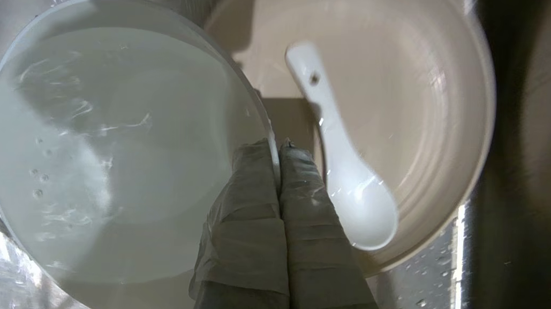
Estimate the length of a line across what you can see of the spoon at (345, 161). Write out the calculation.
Actual span ≈ 14.5 cm
Endpoints: (294, 44), (383, 246)
Apparent span = √((383 - 294)² + (246 - 44)²) = 221 px
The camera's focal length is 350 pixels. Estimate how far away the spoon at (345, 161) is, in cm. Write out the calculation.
Distance = focal length · actual span / apparent span = 350 · 14.5 / 221 = 23.0 cm
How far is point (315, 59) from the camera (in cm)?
22.0
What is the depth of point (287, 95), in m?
0.224
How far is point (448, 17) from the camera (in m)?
0.223
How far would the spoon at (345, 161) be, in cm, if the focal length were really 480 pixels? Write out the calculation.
Distance = focal length · actual span / apparent span = 480 · 14.5 / 221 = 31.5 cm
